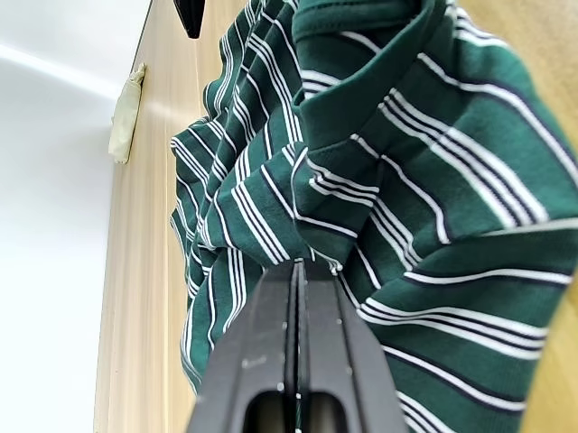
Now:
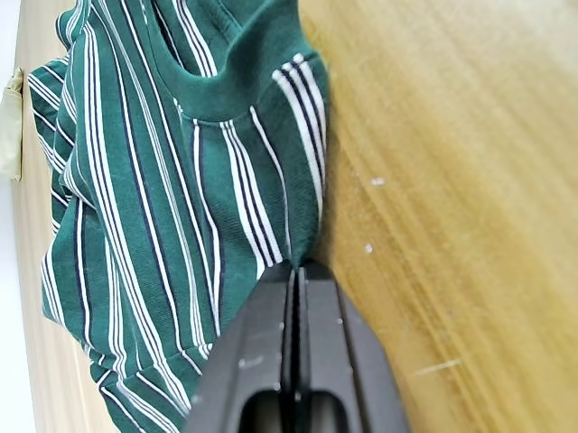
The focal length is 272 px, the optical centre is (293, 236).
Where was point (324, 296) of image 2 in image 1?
on the gripper
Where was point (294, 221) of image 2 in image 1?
moved
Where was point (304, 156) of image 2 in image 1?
moved
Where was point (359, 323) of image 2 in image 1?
on the gripper
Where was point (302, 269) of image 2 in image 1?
on the gripper
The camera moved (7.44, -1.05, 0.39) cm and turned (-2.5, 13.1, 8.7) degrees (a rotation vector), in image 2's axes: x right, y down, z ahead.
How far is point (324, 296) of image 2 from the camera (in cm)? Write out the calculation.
Same point in image 1: it moves with the camera, so can't triangulate
Estimated depth ≈ 7.4 cm
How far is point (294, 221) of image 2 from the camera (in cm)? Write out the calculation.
Same point in image 1: it moved, so can't triangulate
Estimated depth ≈ 8.9 cm
